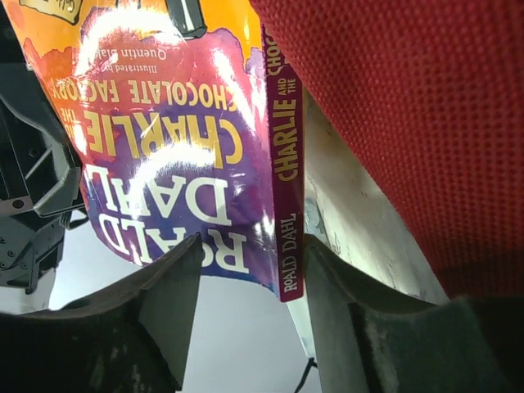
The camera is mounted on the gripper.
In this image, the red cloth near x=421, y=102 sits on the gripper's right.
